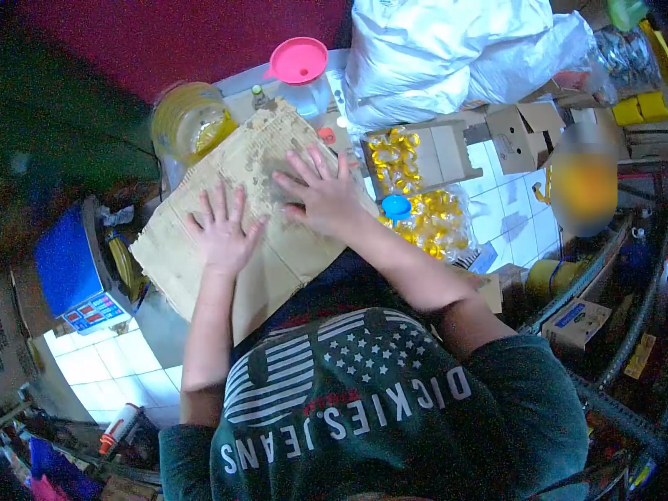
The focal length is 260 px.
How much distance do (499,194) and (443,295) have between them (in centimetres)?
88.3

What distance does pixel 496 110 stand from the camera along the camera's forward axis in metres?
0.767

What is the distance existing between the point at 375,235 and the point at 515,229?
0.975 metres

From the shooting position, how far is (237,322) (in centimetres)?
40.1

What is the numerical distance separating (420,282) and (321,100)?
52.2cm

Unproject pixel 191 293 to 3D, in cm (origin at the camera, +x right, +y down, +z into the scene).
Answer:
(-25.2, 7.8, 39.9)

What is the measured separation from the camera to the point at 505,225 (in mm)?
935

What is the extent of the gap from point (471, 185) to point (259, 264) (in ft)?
2.891

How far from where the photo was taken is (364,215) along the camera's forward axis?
36.9 cm

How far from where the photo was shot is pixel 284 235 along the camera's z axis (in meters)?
0.425

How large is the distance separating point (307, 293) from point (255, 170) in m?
0.227

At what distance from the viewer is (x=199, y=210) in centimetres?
39.4

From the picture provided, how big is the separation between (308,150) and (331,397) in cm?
35.7

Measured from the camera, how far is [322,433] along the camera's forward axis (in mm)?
164

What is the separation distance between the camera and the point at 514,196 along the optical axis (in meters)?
0.919

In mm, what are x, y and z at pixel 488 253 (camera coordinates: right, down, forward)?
(644, 18, 929)

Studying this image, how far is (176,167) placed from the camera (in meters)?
0.652

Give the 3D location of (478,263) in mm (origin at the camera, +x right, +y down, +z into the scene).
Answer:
(584, 57, 921)
